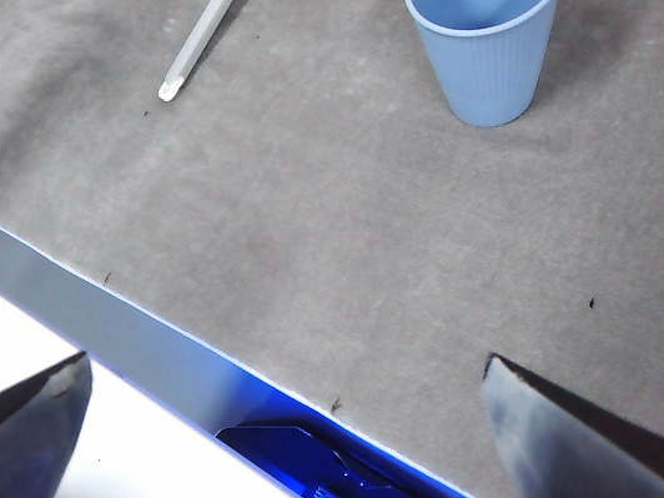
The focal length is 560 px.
[request] Tell me which way, left or right, the TCP should go for the cup.
[reply] right
[request] Does the TCP fall short of the cup after 5in along its heading? Answer yes or no.
[reply] yes
